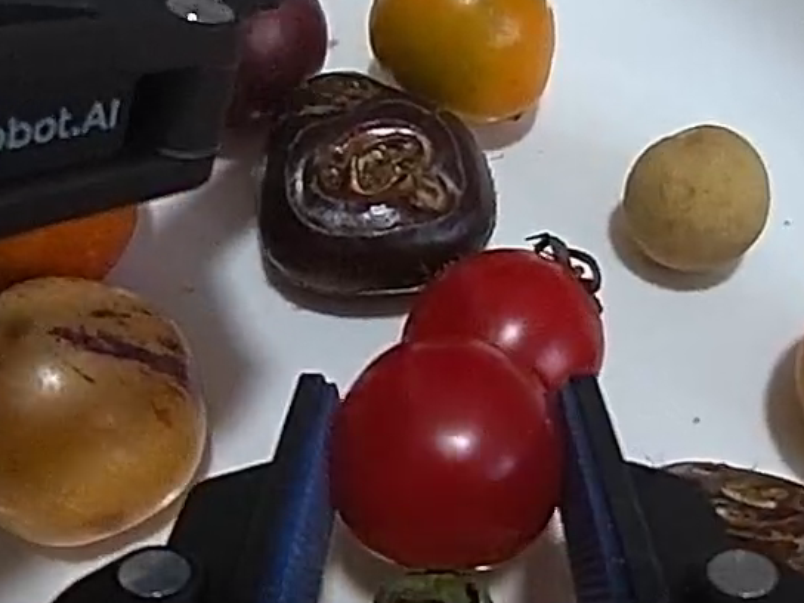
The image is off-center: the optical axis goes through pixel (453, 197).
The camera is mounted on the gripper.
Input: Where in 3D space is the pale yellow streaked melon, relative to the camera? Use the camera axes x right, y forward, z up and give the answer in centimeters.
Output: (-5.3, 11.8, -3.2)
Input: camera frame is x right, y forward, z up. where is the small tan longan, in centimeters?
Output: (4.6, 15.9, -0.3)
